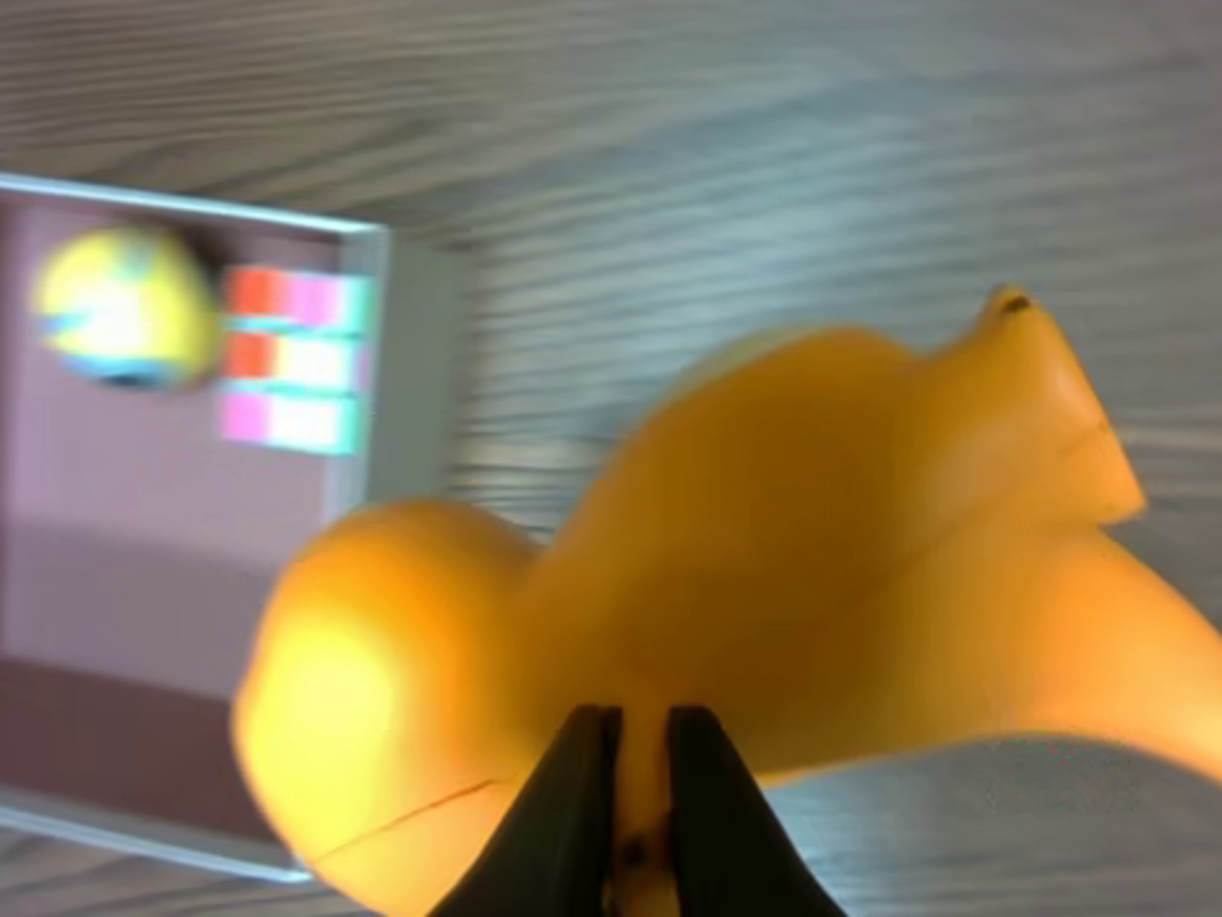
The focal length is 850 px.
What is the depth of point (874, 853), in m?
0.319
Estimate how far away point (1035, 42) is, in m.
0.281
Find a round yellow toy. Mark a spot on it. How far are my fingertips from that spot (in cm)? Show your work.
Where the fingertips would meet: at (629, 755), depth ≈ 9.5 cm
Round yellow toy: at (126, 300), depth ≈ 27.6 cm
Forward = object depth − fingertip depth = 27.6 − 9.5 = 18.1 cm
Right of the fingertips ≈ -16.5 cm
Down from the fingertips ≈ -8.2 cm
Total distance = √(forward² + right² + down²) = √(18.1² + (-16.5)² + (-8.2)²) = 25.8 cm
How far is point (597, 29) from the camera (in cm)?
29.8
